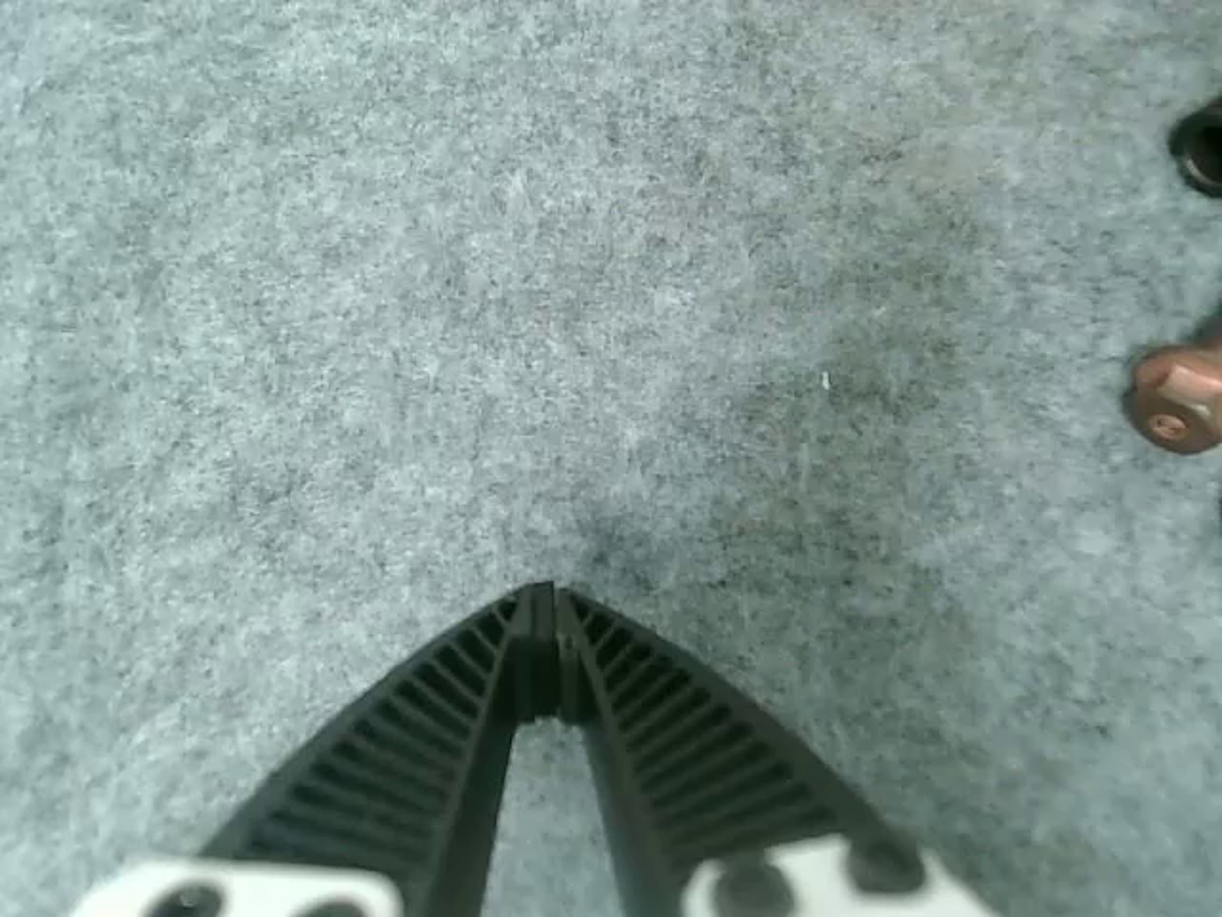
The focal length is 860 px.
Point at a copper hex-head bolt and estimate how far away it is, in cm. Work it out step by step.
Position in the image: (1173, 402)
Edges: (1174, 346), (1174, 451)
Apparent span = 451 - 346 = 105 px
Real span ≈ 1.9 cm
Distance = focal length · real span / apparent span = 860 · 1.9 / 105 = 15.6 cm
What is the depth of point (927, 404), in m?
0.16
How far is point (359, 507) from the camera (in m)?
0.16
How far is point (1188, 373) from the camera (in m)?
0.15
